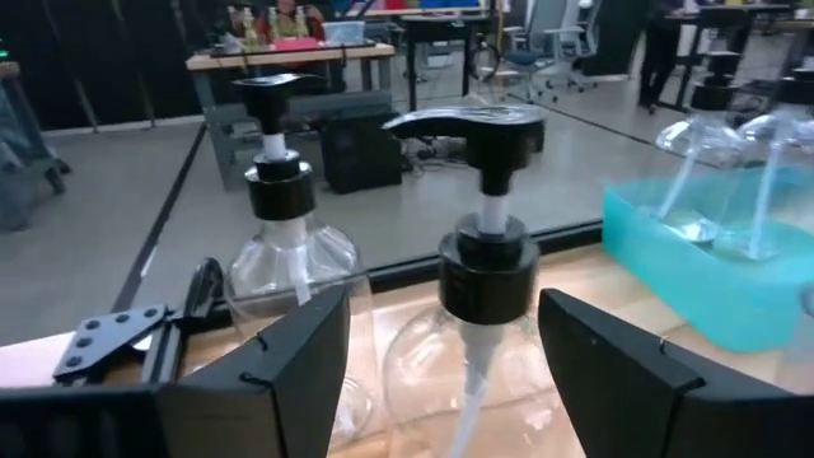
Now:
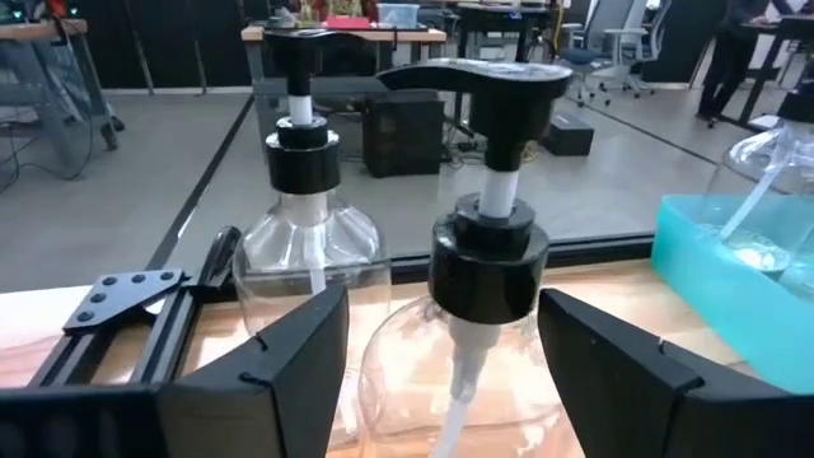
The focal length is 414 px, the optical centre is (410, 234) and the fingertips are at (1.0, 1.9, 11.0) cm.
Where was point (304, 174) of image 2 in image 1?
[284, 202]
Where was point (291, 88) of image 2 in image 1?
[264, 128]
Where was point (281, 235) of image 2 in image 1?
[267, 259]
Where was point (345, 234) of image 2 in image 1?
[325, 252]
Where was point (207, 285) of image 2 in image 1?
[193, 316]
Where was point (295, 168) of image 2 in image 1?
[276, 198]
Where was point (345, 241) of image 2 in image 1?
[325, 257]
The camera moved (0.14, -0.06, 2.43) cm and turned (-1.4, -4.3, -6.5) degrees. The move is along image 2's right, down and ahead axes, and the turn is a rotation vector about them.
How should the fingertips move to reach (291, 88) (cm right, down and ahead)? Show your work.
Same point in image 1: (264, 128)
Lens distortion: small
Corrected for the turn = (264, 128) rotated by (1.4, 4.3, 6.5) degrees = (310, 106)
Shift in x = 310 - 291 = 19 px
Pixels from centre = 310 - 410 = -100 px
Depth = (focal length * move right - pixels from centre * move ahead) / shift = (414 * 0.14 - (-100) * 2.43) / 19 = (57.96 - (-243)) / 19 = 300.96 / 19 = 15.8 cm
Right of the camera = (x - centre x) * depth / focal length = (291 - 410) * 15.8 / 414 = -4.5 cm
Down from the camera = (y - centre y) * depth / focal length = (88 - 234) * 15.8 / 414 = -5.6 cm
Offset = (right, down, depth) - fingertips = (-4.5, -5.6, 15.8) - (1.0, 1.9, 11.0) = (-5.5, -7.5, 4.8) cm
Would closing now pinch that exact spot? no
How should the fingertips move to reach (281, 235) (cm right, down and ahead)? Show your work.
Same point in image 1: (267, 259)
Lens distortion: small
Corrected for the turn = (267, 259) rotated by (1.4, 4.3, 6.5) degrees = (300, 234)
Shift in x = 300 - 281 = 19 px
Pixels from centre = 300 - 410 = -110 px
Depth = (focal length * move right - pixels from centre * move ahead) / shift = (414 * 0.14 - (-110) * 2.43) / 19 = (57.96 - (-267.3)) / 19 = 325.26 / 19 = 17.1 cm
Right of the camera = (x - centre x) * depth / focal length = (281 - 410) * 17.1 / 414 = -5.3 cm
Down from the camera = (y - centre y) * depth / focal length = (235 - 234) * 17.1 / 414 = 0.0 cm
Offset = (right, down, depth) - fingertips = (-5.3, 0.0, 17.1) - (1.0, 1.9, 11.0) = (-6.3, -1.9, 6.1) cm
Would closing now pinch that exact spot? no
